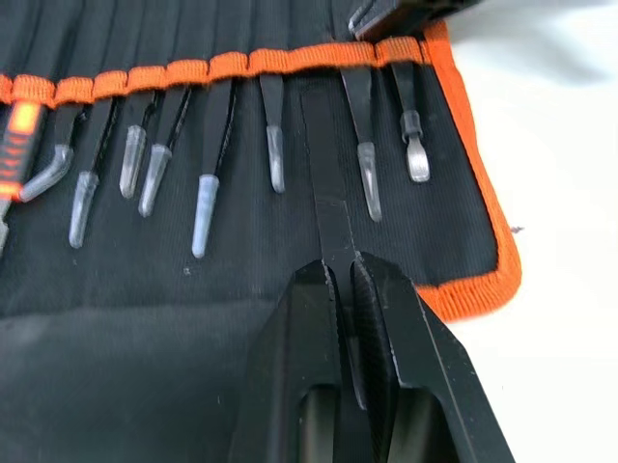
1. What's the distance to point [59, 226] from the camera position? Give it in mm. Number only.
118
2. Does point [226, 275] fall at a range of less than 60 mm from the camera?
no
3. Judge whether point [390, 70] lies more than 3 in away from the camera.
yes
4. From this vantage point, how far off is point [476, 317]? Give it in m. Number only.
0.100
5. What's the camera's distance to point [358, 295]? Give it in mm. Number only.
89
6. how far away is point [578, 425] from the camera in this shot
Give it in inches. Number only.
3.4
